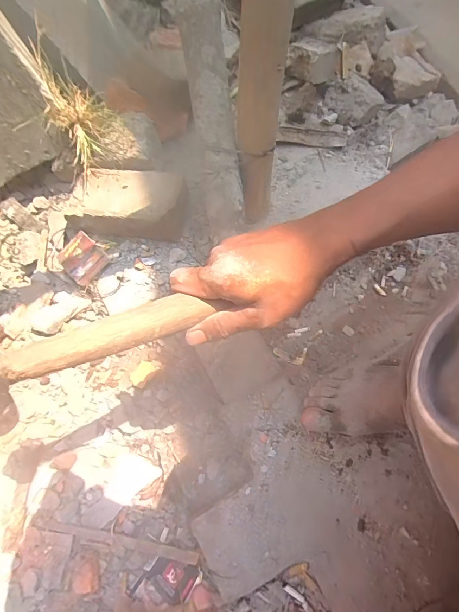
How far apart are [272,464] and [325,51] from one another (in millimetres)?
773

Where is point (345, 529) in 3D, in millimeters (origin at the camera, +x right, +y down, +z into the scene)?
(153, 293, 453)

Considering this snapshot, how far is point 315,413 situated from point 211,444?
0.177 meters

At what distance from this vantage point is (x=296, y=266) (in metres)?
0.263

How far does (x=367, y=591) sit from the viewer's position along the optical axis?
1.391ft

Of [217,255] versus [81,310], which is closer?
[217,255]

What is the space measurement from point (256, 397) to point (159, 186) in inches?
15.16

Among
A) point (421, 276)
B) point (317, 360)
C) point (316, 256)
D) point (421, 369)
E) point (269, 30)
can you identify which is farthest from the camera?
point (421, 276)

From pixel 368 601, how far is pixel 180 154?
0.746m

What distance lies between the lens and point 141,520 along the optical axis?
0.483 m

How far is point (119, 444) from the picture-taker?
20.39 inches

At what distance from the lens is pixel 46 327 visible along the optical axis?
1.843ft

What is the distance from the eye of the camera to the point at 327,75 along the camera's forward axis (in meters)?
0.715

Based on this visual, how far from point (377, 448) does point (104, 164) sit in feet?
2.087

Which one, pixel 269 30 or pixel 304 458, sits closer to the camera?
pixel 269 30

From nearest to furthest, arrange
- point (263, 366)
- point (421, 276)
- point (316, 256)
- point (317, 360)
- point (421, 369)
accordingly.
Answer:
point (421, 369) → point (316, 256) → point (263, 366) → point (317, 360) → point (421, 276)

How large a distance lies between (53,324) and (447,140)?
57.2 cm

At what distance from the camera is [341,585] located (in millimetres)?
427

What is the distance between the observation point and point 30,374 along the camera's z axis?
0.224m

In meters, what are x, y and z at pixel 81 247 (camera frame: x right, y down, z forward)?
(-0.259, -0.103, 0.606)

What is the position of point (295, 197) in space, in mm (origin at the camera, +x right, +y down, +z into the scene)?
(125, -206, 658)

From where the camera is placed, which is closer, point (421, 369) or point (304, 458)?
point (421, 369)

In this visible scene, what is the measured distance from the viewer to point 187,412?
565mm
